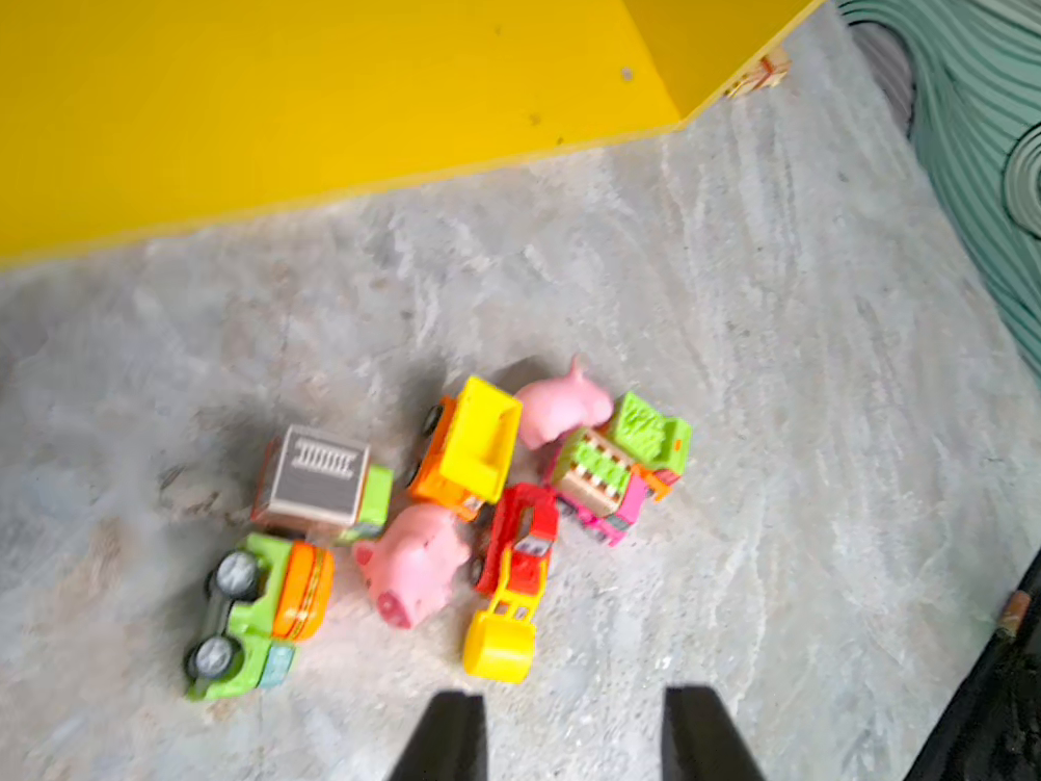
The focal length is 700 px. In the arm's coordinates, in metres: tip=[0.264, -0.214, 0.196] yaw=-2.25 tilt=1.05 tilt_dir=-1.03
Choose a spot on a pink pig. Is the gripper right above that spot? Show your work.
Pink pig: at (410, 563)
Going straight down, the gripper lands at: (287, 717)
Offset right in the image ≈ 0.025 m
Offset up in the image ≈ 0.045 m
Image right, in the arm's axes = (cos(yaw), sin(yaw)) = (cos(-2.25), sin(-2.25)) = (-0.628, -0.778)
Image up, in the arm's axes = (-sin(yaw), cos(yaw)) = (0.778, -0.628)
Move = offset right * image right + offset up * image up = 0.025 * (-0.628, -0.778) + 0.045 * (0.778, -0.628) = (0.019, -0.048) m
Target = tip + move = (0.264, -0.214) + (0.019, -0.048) = (0.283, -0.262) m
Distance to move = sqrt(0.019^2 + (-0.048)^2) = 0.052 m
Lined up (within 0.02 m)? 0.052 >= 0.02, so no
